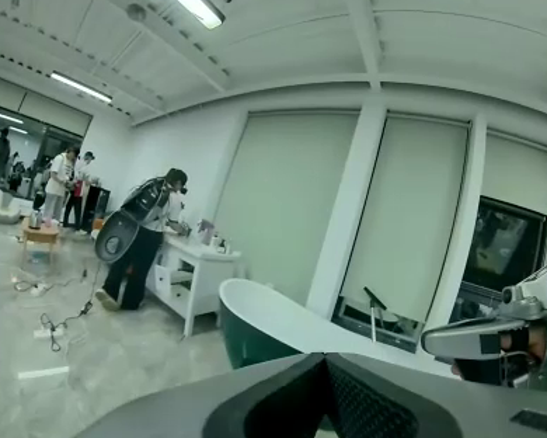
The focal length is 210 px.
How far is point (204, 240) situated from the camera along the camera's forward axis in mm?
2324

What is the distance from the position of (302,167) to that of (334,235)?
0.863 metres

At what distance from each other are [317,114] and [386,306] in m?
2.098

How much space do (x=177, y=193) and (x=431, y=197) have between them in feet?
7.555

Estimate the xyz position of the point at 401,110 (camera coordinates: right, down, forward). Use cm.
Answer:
(114.9, -108.0, 170.5)

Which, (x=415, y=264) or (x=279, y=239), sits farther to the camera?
(x=279, y=239)

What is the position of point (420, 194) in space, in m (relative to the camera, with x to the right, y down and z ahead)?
(1.214, -0.246, 1.533)

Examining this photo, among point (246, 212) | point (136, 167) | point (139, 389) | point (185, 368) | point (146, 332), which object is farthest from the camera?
point (136, 167)

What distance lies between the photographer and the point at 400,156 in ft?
5.544

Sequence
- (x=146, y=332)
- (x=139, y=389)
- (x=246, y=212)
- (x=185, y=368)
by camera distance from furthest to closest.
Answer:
(x=246, y=212)
(x=146, y=332)
(x=185, y=368)
(x=139, y=389)

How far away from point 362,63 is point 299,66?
0.701 meters

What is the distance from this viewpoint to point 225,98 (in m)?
2.980

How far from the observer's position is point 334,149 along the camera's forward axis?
6.699ft

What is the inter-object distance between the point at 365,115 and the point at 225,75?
1.903 meters

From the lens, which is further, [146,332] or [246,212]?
[246,212]

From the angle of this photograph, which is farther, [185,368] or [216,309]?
[216,309]

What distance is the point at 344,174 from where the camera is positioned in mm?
1749

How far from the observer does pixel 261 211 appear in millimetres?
2342

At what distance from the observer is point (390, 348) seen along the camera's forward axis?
126.9cm

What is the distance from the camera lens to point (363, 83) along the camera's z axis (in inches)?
71.89

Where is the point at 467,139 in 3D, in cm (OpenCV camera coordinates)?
(164.5, -78.5, 137.1)

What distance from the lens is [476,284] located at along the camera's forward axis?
1.154 metres

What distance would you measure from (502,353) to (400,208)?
5.756 ft
